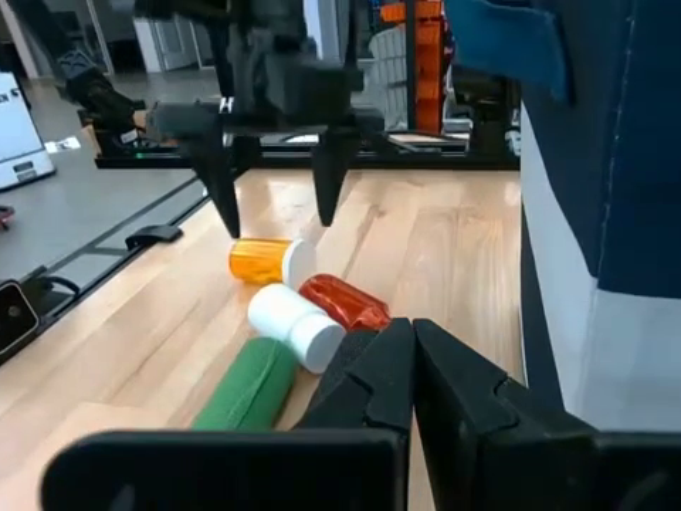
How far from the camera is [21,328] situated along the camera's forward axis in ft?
1.232

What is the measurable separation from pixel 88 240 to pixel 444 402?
2.974 m

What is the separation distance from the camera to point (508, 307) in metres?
0.359

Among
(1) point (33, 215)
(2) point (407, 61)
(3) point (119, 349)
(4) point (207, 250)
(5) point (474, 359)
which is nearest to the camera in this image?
(5) point (474, 359)

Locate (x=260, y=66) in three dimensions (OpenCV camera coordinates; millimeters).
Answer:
(-53, -127, 315)

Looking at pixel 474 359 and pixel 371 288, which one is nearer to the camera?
pixel 474 359

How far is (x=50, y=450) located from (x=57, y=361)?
0.093m

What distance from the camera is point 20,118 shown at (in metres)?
3.521

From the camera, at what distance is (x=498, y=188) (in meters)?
0.569

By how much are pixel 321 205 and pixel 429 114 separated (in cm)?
231.7

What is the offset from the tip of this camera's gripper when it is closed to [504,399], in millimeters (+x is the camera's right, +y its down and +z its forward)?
(7, 1, -44)

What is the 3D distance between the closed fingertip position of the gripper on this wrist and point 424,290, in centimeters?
29.0

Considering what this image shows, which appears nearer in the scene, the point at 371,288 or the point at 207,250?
the point at 371,288

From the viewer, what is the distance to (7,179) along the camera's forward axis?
3.502 metres

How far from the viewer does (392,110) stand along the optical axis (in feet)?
8.693

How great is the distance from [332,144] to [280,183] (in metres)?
0.291

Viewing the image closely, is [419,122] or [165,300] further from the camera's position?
[419,122]

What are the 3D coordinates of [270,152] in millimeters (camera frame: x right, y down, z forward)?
(-108, -159, 727)

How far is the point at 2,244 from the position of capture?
2.723 m

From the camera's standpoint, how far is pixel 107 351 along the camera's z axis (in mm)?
363

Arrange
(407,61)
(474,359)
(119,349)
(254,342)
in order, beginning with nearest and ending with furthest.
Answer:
(474,359)
(254,342)
(119,349)
(407,61)

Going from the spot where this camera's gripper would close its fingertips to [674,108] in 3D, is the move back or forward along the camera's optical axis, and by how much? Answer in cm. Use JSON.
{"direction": "back", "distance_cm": 2.2}

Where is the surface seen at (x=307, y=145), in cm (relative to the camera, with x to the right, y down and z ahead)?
(-5.1, -17.2, 73.2)

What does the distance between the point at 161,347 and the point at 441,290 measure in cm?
22.9

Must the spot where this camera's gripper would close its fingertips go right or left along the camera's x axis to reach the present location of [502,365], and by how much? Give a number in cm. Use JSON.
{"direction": "right", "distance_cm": 9.3}

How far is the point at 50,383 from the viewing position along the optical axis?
1.106ft

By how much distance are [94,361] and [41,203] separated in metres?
3.496
